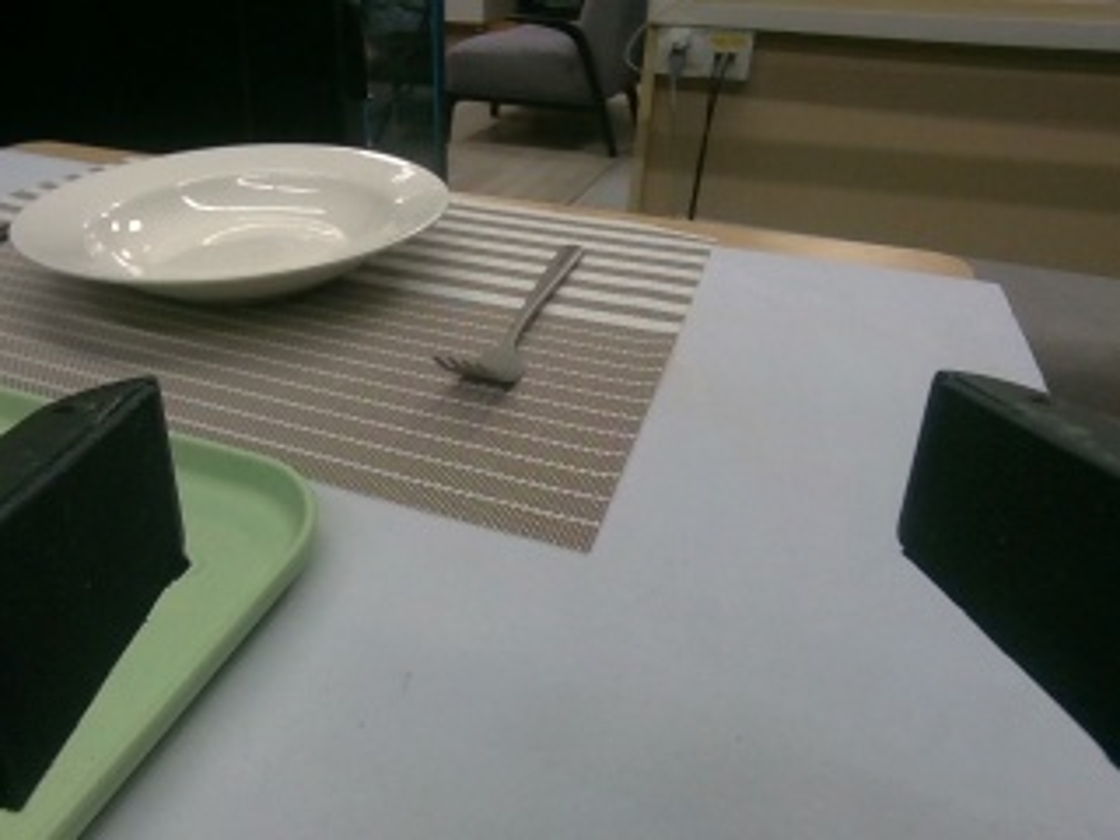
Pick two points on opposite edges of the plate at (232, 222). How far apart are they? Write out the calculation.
Actual span: about 20.0 cm
Edge pixels: (15, 222), (432, 222)
Apparent span = 432 - 15 = 417 px
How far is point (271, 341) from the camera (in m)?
0.337
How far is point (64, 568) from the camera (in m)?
0.071
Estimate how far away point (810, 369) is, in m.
0.317
